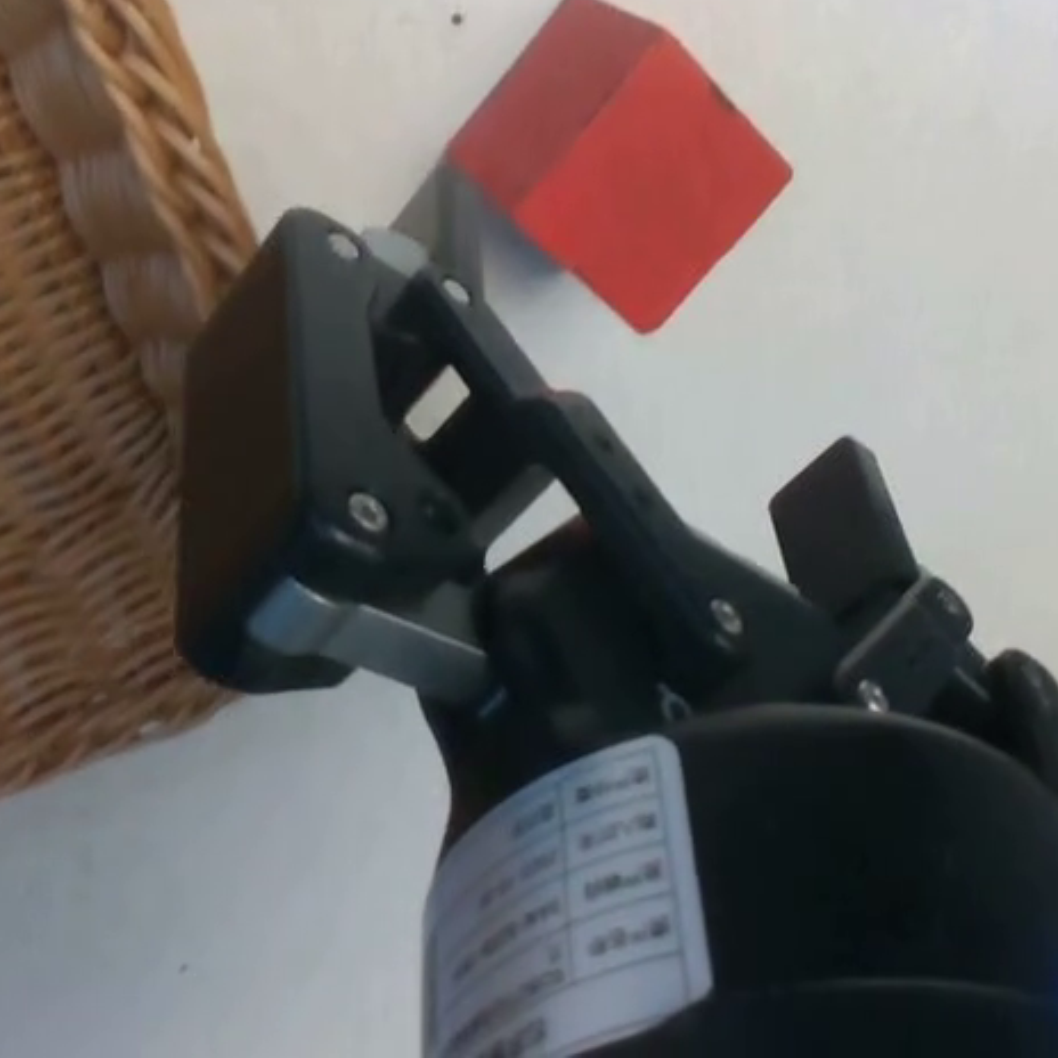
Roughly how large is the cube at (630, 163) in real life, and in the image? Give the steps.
Physical size ≈ 6.6 cm
Opposite edges: (513, 63), (728, 247)
Size in the image = sqrt((728 - 513)^2 + (247 - 63)^2) = 283 px
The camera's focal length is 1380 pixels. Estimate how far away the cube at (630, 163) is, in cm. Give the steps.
Distance from the camera = focal length * physical size / size in the image = 1380 * 6.6 / 283 = 32.2 cm
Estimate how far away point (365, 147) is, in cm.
32.5
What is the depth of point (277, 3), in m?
0.304
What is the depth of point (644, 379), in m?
0.380
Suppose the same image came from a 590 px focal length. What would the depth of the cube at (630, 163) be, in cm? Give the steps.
Distance from the camera = focal length * physical size / size in the image = 590 * 6.6 / 283 = 13.8 cm
